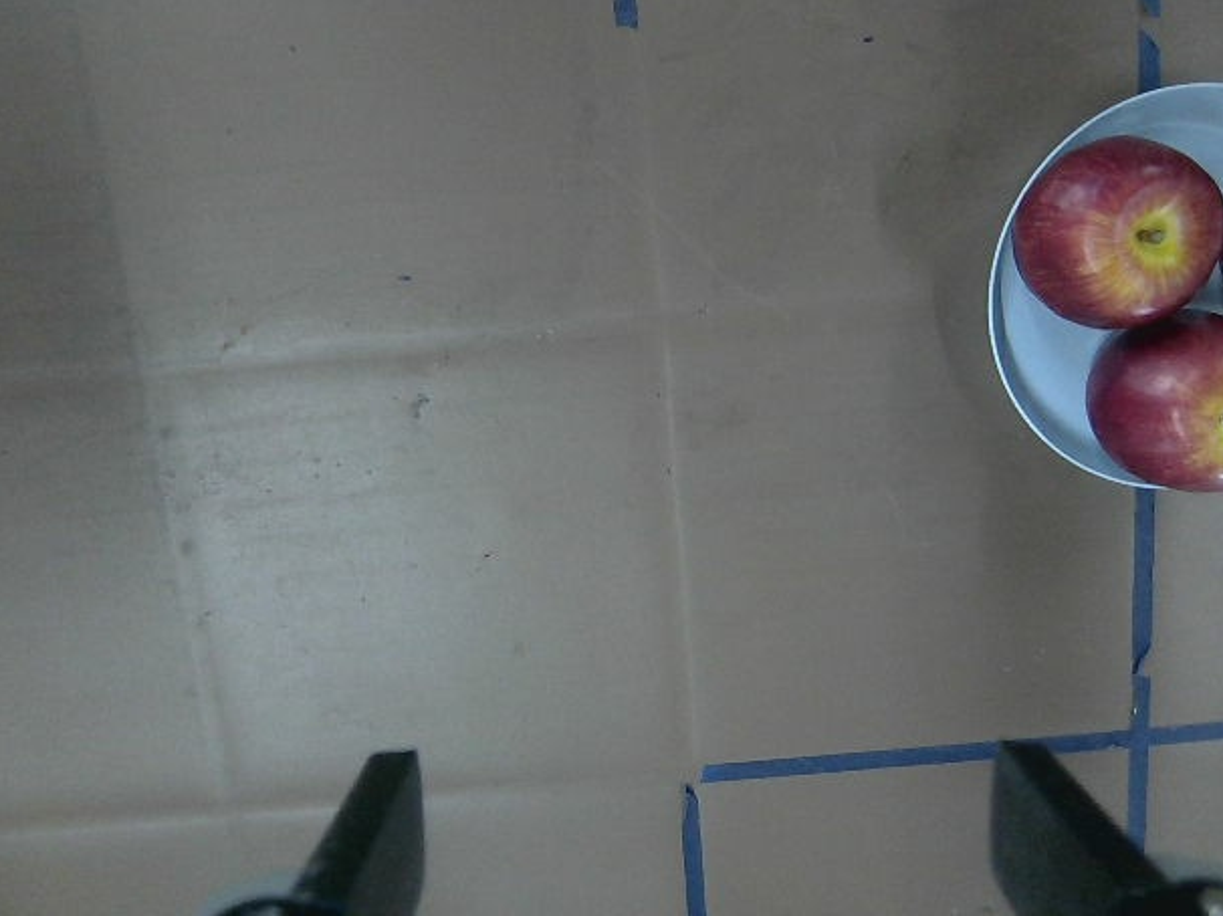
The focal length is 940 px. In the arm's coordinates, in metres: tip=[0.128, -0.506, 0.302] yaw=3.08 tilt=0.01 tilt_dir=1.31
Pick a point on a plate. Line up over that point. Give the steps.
Plate: pixel (1217, 124)
Where the gripper would land: (659, 474)
Error right in the picture: about 0.257 m
Error up in the picture: about 0.157 m
Picture right, in the arm's axes = (cos(yaw), sin(yaw)) = (cos(3.08), sin(3.08)) = (-0.998, 0.062)
Picture up, in the arm's axes = (-sin(yaw), cos(yaw)) = (-0.062, -0.998)
Move = error right * picture right + error up * picture up = 0.257 * (-0.998, 0.062) + 0.157 * (-0.062, -0.998) = (-0.266, -0.141) m
Goal = tip + move = (0.128, -0.506) + (-0.266, -0.141) = (-0.138, -0.647) m
Distance to move = sqrt((-0.266)^2 + (-0.141)^2) = 0.301 m
Lined up already (within 0.02 m)? 0.301 >= 0.02, so no
